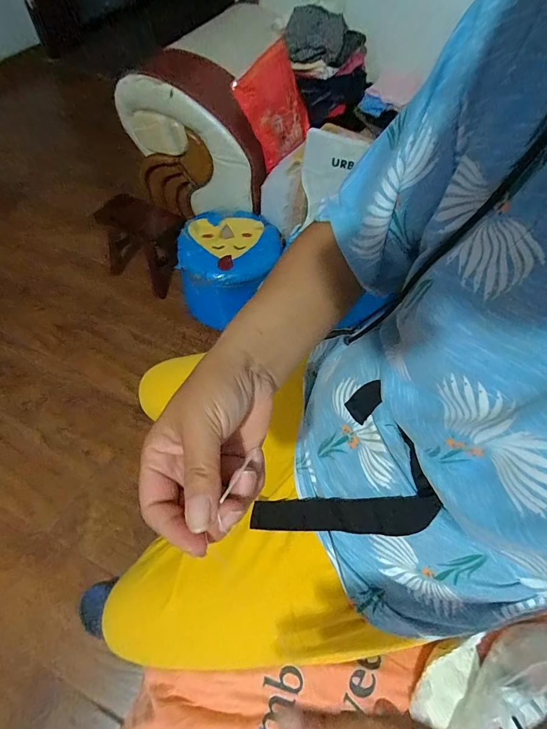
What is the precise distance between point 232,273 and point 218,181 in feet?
1.043

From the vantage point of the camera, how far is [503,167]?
0.714ft

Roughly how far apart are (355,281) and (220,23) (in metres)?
1.499

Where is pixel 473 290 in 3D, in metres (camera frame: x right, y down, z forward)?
(0.130, -0.048, 0.239)

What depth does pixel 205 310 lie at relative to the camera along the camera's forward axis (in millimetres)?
1124

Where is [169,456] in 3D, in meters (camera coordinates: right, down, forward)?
(-0.064, 0.057, 0.228)

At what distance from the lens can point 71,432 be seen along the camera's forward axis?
106.9cm

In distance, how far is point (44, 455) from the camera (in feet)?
3.375

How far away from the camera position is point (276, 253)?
1.088 metres

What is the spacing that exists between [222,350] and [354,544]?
255mm

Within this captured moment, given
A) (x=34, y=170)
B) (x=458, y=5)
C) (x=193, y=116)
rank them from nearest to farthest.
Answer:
(x=193, y=116), (x=458, y=5), (x=34, y=170)

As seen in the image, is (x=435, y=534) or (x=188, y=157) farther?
(x=188, y=157)

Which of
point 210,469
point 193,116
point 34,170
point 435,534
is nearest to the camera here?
point 210,469

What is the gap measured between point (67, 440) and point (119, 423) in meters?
0.146

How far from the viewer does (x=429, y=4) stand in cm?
116.3

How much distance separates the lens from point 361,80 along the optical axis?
3.766ft

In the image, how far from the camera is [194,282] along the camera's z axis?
3.405ft

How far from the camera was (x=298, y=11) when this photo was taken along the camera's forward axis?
1.121 metres

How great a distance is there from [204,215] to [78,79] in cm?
48.1

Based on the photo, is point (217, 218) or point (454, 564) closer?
point (454, 564)

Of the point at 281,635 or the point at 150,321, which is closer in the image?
the point at 281,635

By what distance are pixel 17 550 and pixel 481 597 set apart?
1.019 meters

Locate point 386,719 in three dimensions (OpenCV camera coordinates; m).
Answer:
(0.067, 0.209, 0.217)
